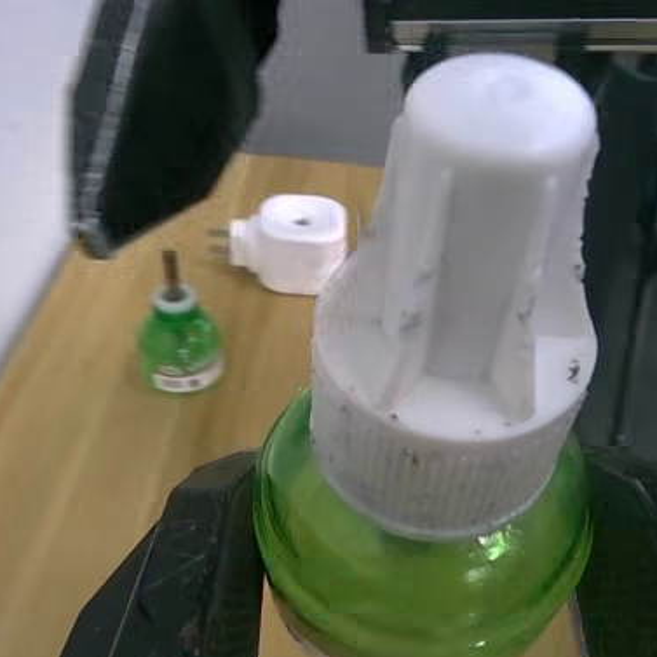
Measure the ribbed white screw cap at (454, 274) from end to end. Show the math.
Actual size: about 4.3 cm
Edges: (452, 537), (456, 60)
Size in the image = sqrt((456 - 452)^2 + (537 - 60)^2) = 477 px
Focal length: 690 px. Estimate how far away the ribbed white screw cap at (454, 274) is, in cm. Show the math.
Depth = focal length * actual size / size in the image = 690 * 4.3 / 477 = 6.2 cm
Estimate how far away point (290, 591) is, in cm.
7.6
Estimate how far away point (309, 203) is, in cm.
44.1
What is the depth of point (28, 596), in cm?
28.5
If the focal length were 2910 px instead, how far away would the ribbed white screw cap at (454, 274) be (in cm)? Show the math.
Depth = focal length * actual size / size in the image = 2910 * 4.3 / 477 = 26.2 cm
